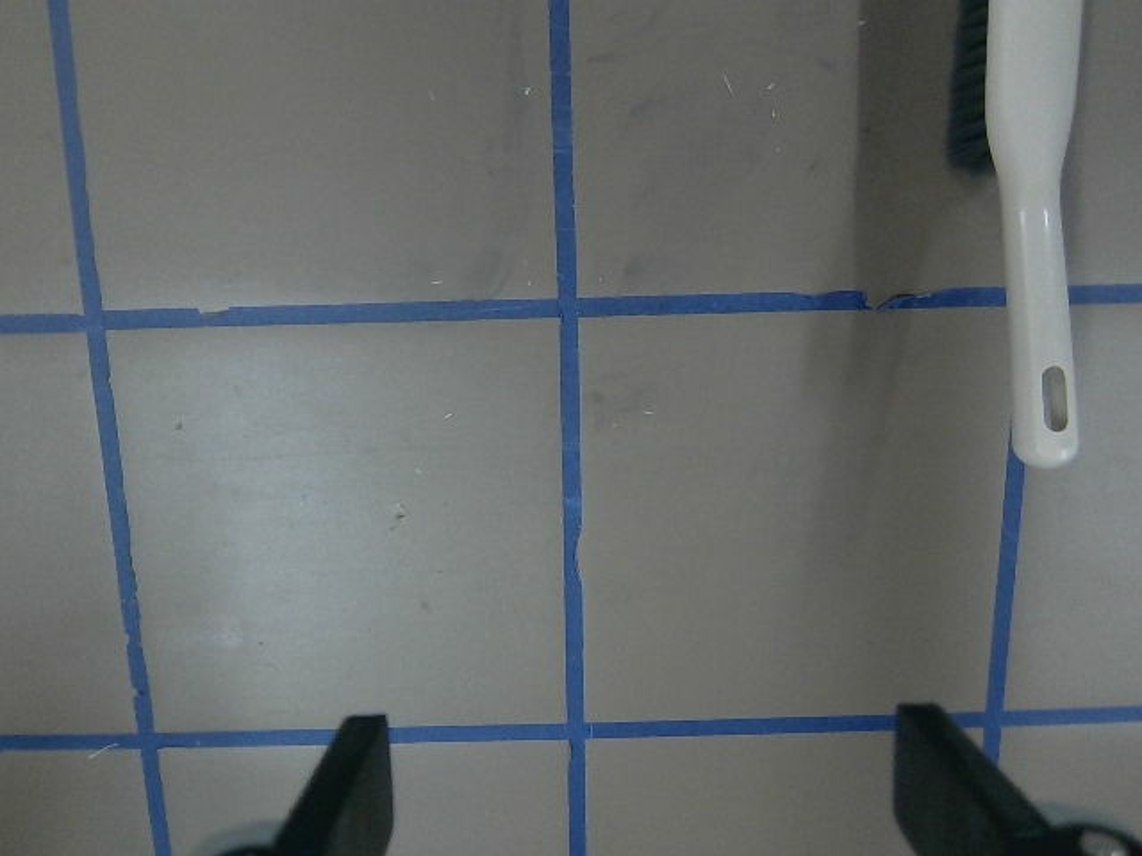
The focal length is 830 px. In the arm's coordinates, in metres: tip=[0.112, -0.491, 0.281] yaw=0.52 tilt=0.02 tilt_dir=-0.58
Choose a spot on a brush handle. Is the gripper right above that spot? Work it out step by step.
Brush handle: pixel (1032, 34)
Spot straight below the gripper: (596, 472)
Gap right in the image ≈ 0.189 m
Gap up in the image ≈ 0.198 m
Image right, in the arm's axes = (cos(yaw), sin(yaw)) = (cos(0.52), sin(0.52)) = (0.868, 0.497)
Image up, in the arm's axes = (-sin(yaw), cos(yaw)) = (-0.497, 0.868)
Move = gap right × image right + gap up × image up = 0.189 × (0.868, 0.497) + 0.198 × (-0.497, 0.868) = (0.066, 0.266) m
Goal = tip + move = (0.112, -0.491) + (0.066, 0.266) = (0.178, -0.225) m
Distance to move = √(0.066² + 0.266²) = 0.274 m
Lined up (within 0.02 m)? 0.274 ≥ 0.02, so no
